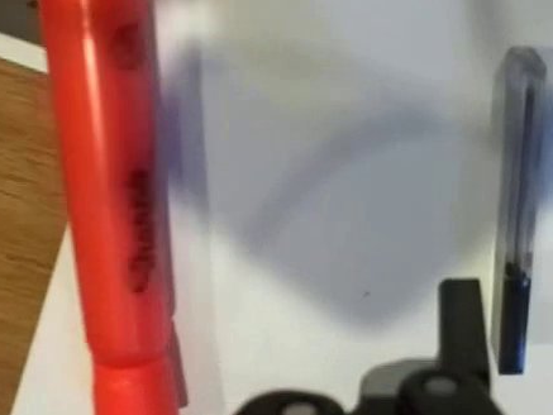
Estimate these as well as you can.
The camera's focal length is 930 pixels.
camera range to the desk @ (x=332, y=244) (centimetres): 21.1
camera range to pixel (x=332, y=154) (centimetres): 20.3
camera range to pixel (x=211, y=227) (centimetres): 21.1
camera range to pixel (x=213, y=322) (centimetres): 22.0
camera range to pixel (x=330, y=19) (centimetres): 19.1
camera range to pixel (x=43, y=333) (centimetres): 22.3
